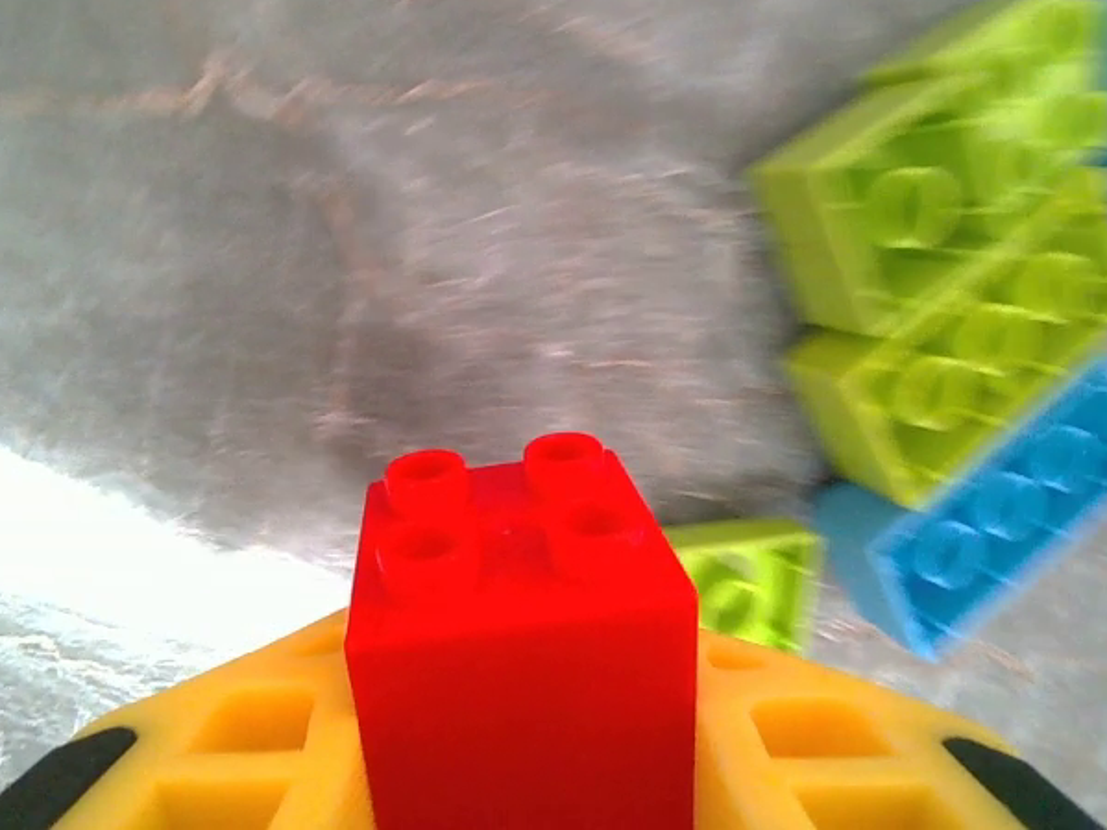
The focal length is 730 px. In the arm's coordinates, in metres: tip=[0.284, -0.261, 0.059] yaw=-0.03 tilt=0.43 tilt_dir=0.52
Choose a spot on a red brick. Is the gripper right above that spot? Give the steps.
Red brick: at (522, 662)
Going straight down, the gripper lands at: (455, 535)
Error right in the picture ≈ -0.013 m (measured parallel to the ground, though from here the point appears right of the landing spot)
Error up in the picture ≈ 0.021 m (measured parallel to the ground, though from here the point appears below the landing spot)
Picture right, in the arm's axes = (cos(yaw), sin(yaw)) = (cos(-0.03), sin(-0.03)) = (1.000, -0.030)
Picture up, in the arm's axes = (-sin(yaw), cos(yaw)) = (0.030, 1.000)
Move = error right * picture right + error up * picture up = -0.013 * (1.000, -0.030) + 0.021 * (0.030, 1.000) = (-0.012, 0.021) m
New position = tip + move = (0.284, -0.261) + (-0.012, 0.021) = (0.272, -0.240) m
Distance to move = sqrt((-0.012)^2 + 0.021^2) = 0.024 m
Lined up (within 0.02 m)? 0.024 >= 0.02, so no
